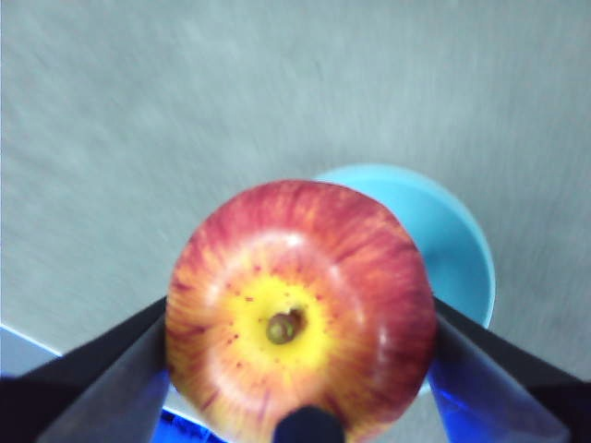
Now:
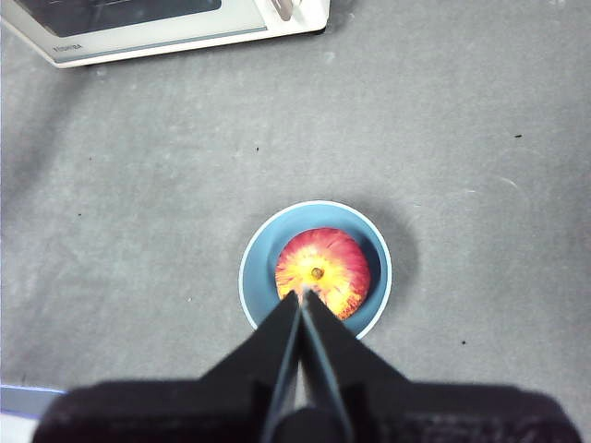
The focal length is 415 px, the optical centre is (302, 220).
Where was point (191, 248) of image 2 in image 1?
[186, 166]
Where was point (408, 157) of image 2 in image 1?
[514, 161]
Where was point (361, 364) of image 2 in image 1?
on the gripper
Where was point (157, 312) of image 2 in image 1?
[110, 234]
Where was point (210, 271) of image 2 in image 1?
[203, 207]
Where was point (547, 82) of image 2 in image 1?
out of view
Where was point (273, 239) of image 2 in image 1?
hidden
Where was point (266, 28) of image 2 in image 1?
out of view
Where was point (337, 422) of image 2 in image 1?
on the gripper
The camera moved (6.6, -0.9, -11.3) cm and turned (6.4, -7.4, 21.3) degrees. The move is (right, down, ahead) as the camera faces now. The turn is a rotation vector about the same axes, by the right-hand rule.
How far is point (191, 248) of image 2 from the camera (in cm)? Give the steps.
In image 1: (186, 166)
Lens distortion: small
Corrected for the turn = (186, 166) rotated by (-6.4, 7.4, -21.3) degrees = (238, 247)
Shift in x = 238 − 191 = 47 px
Pixels from centre = 238 − 302 = -64 px
Depth = (focal length × move right − pixels from centre × move ahead) / shift = (415 × 6.6 − (-64) × (-11.3)) / 47 = (2739 − 723.2) / 47 = 2015.8 / 47 = 42.9 cm
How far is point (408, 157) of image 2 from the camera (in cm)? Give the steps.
In image 1: (514, 161)
Lens distortion: small
Corrected for the turn = (514, 161) rotated by (-6.4, 7.4, -21.3) degrees = (550, 117)
Shift in x = 550 − 408 = 142 px
Pixels from centre = 550 − 302 = 248 px
Depth = (focal length × move right − pixels from centre × move ahead) / shift = (415 × 6.6 − 248 × (-11.3)) / 142 = (2739 − (-2802.4)) / 142 = 5541.4 / 142 = 39.0 cm
